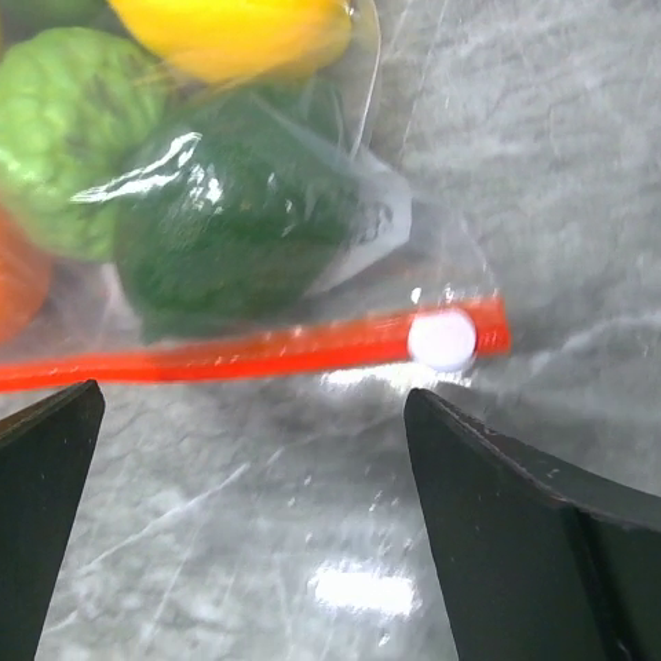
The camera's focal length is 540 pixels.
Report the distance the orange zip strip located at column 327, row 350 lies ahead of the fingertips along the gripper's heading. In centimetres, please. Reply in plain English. In the gripper's forward direction, the gap from the tips to the orange zip strip located at column 327, row 350 measures 2.6 cm.
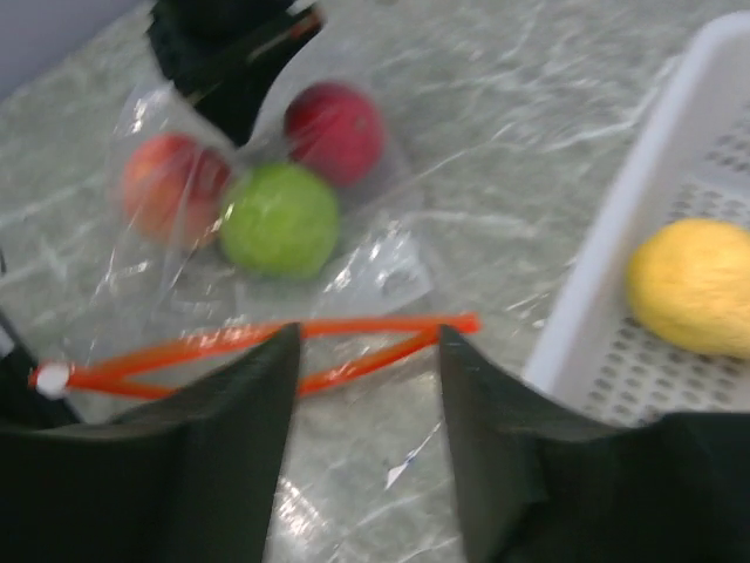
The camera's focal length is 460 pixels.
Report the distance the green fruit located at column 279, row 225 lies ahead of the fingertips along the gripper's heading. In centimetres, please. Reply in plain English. In the gripper's forward direction, the gap from the tips to the green fruit located at column 279, row 225 measures 13.2 cm.
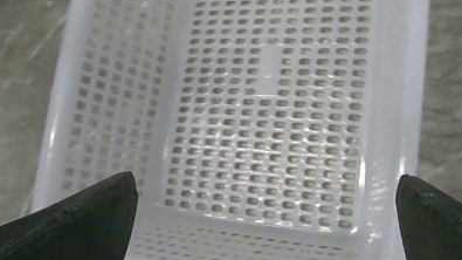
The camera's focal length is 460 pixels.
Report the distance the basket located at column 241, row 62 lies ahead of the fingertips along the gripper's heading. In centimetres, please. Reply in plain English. In the gripper's forward direction, the gap from the tips to the basket located at column 241, row 62 measures 23.6 cm.
